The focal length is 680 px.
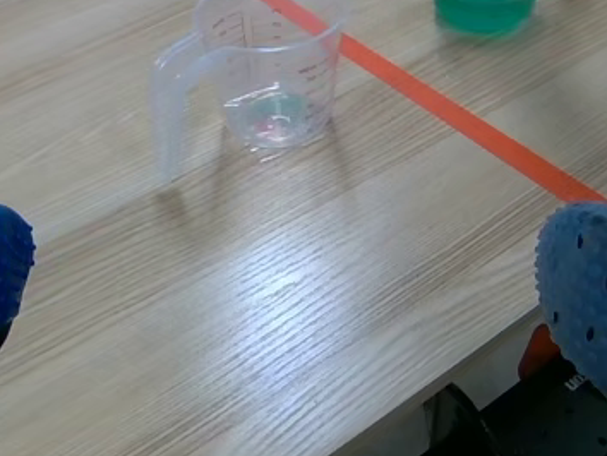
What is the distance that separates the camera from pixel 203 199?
412 millimetres

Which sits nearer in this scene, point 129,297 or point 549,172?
point 129,297

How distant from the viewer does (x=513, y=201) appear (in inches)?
15.90

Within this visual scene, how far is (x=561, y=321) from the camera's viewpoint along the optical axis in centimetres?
10.9

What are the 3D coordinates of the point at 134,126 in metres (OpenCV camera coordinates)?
(-0.119, -0.072, 0.463)

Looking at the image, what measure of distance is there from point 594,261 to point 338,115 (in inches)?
14.61

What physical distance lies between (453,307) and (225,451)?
136 millimetres

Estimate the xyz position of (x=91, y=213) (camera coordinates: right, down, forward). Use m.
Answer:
(-0.132, -0.009, 0.409)

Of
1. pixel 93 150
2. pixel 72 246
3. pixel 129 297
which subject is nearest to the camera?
pixel 129 297

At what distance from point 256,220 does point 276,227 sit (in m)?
0.01

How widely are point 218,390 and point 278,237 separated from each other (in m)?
0.10

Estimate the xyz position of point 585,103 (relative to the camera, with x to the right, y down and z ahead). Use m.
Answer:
(0.184, -0.082, 0.460)

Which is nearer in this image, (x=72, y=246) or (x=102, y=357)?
(x=102, y=357)

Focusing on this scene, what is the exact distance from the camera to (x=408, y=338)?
13.53 inches

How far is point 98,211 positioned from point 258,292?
12.0 centimetres

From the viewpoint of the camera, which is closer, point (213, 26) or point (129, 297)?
point (129, 297)

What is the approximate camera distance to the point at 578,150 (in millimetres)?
431

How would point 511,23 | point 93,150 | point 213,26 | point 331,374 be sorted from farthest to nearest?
point 511,23 → point 93,150 → point 213,26 → point 331,374

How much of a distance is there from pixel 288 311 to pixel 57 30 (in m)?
0.36

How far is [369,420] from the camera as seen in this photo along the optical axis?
1.031 feet

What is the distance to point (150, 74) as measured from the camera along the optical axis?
505mm

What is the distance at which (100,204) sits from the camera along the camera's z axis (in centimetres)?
41.3

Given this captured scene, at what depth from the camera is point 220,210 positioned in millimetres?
406
